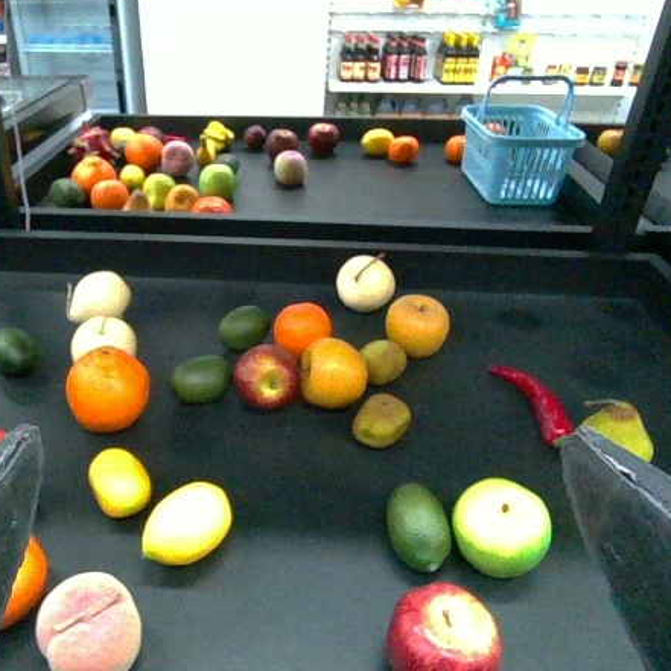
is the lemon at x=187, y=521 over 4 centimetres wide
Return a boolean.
True
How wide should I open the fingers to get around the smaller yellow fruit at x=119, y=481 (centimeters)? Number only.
5.8
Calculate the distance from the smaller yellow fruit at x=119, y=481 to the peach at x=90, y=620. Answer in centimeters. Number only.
16.3
